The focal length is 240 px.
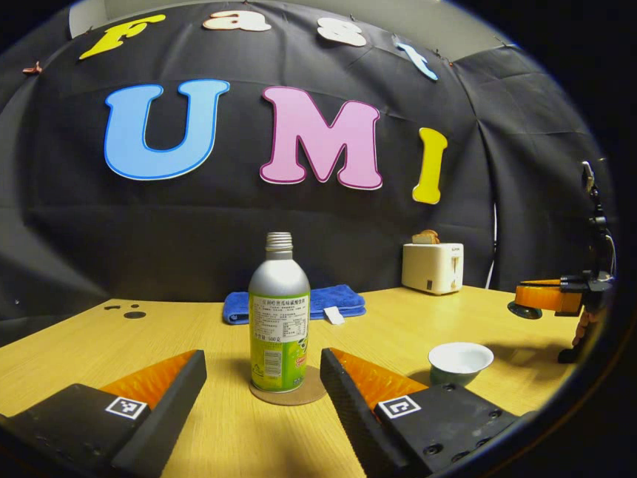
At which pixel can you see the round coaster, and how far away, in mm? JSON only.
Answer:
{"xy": [288, 396], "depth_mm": 188}

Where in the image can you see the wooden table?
(204, 447)

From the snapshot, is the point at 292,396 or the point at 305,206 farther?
the point at 305,206

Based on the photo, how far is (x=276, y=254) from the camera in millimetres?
209

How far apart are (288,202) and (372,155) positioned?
27.9cm

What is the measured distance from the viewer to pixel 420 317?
450 mm

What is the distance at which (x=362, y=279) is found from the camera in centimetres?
66.8

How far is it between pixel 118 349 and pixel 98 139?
522 millimetres

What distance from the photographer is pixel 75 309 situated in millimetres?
337

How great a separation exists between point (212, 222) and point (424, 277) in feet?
1.968

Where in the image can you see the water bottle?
(278,321)

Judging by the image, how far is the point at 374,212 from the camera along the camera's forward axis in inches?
25.15

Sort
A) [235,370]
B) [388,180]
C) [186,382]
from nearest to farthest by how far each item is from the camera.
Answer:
[186,382] → [235,370] → [388,180]

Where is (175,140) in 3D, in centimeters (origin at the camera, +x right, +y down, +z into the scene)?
(-28.7, -24.4, 39.4)

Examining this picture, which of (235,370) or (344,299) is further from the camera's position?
(344,299)

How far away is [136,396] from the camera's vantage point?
0.188ft

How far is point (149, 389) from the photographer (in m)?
0.066

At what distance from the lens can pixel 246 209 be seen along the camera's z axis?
0.495 m

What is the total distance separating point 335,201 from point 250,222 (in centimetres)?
21.5

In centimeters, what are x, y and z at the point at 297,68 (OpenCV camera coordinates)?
(-1.9, -52.7, 48.7)
